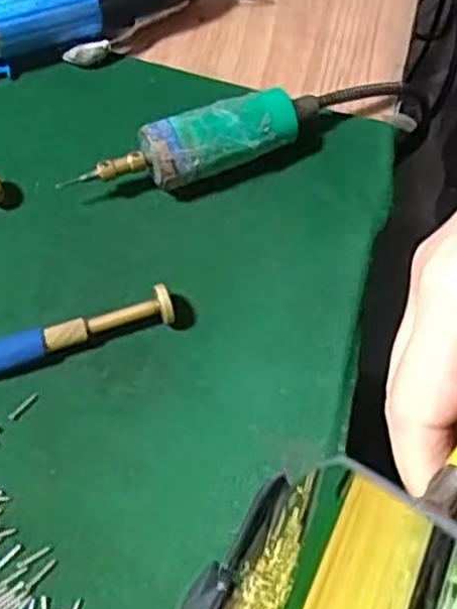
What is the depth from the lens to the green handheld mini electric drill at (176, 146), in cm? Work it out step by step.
Edge pixels: (61, 186), (317, 101)
Physical size across the line of sight: about 11.6 cm
Size in pixels = sqrt((317 - 61)^2 + (186 - 101)^2) = 270 px
Focal length: about 760 px
Depth = focal length * physical size / size in pixels = 760 * 11.6 / 270 = 32.7 cm
